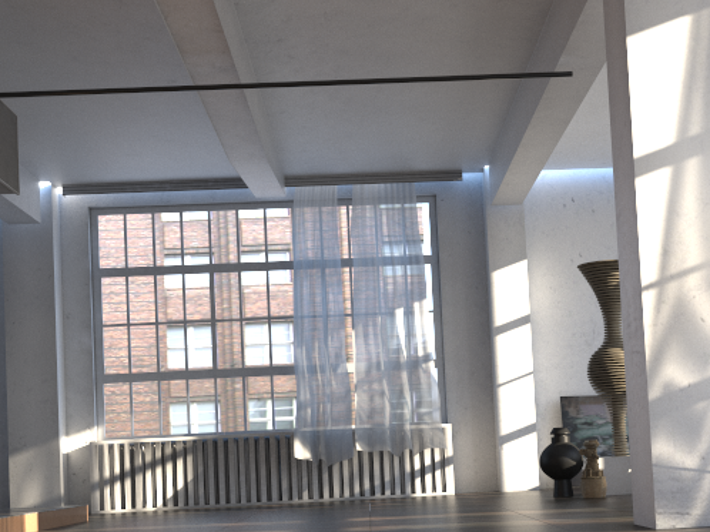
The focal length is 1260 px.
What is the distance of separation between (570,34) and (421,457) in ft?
23.3

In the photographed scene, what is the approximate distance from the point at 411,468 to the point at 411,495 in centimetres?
33

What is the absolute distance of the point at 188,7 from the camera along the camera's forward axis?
340 inches

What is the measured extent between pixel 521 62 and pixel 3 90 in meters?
4.69

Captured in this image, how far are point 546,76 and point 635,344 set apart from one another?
11.4ft

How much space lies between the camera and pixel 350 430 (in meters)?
14.7

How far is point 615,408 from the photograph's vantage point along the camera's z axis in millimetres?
12402

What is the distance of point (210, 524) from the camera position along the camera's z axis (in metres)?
10.3

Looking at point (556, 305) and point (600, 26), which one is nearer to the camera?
point (600, 26)

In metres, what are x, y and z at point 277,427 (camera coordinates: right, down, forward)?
(-0.95, 1.98, 15.49)

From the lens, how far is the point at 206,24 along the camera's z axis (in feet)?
29.4

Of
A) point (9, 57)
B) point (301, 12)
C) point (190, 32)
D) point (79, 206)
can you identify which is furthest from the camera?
point (79, 206)

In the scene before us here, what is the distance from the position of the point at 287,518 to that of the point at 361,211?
5.80 m

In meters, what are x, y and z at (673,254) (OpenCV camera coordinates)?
(1.73, -0.06, 6.79)

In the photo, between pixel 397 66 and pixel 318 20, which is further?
pixel 397 66

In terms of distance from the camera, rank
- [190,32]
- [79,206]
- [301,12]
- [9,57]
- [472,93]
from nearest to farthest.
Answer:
[190,32]
[301,12]
[9,57]
[472,93]
[79,206]

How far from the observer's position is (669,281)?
677 cm

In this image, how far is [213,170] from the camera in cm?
1524

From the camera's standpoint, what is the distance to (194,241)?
15860mm

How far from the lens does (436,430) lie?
48.0ft

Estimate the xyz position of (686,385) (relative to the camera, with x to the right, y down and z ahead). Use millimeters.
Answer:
(1786, 641, 6673)

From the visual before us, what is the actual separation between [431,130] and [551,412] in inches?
159

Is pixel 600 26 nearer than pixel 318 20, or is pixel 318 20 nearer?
pixel 600 26
